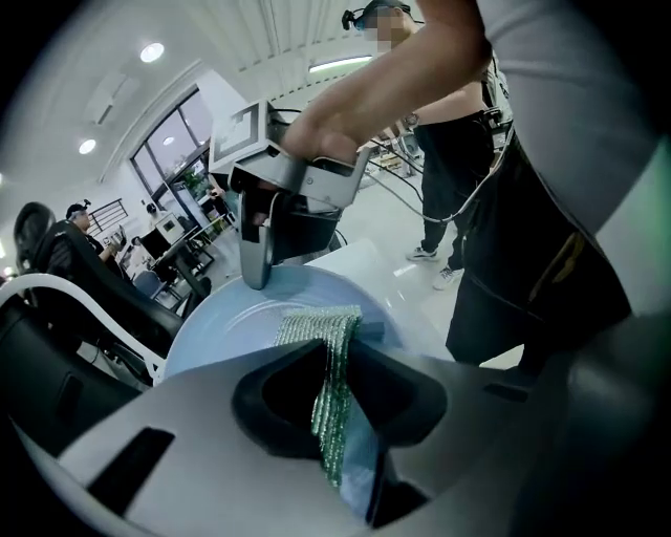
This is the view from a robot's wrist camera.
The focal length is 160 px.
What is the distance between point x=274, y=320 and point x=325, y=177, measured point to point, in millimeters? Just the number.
164
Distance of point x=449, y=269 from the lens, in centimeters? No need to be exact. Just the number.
117
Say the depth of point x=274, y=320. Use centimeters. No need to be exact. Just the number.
18
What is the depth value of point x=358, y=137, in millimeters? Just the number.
123
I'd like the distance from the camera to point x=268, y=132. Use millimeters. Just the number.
101
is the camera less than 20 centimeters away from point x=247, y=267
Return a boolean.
true
